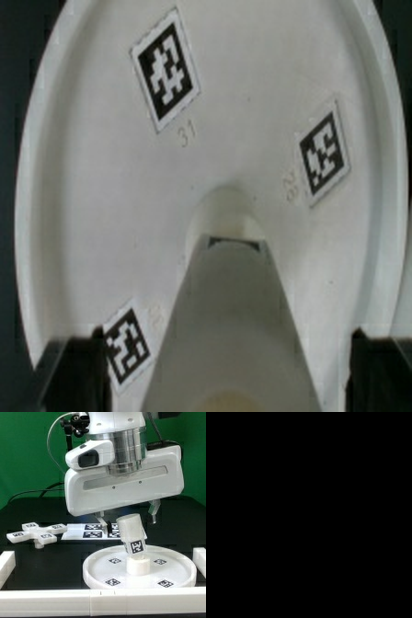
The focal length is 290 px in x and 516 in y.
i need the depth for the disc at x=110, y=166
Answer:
148mm.
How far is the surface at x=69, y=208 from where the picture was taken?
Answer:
148mm.
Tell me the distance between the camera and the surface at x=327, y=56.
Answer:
155mm.
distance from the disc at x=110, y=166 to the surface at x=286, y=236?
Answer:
99mm.
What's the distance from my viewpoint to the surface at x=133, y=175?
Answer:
151mm.
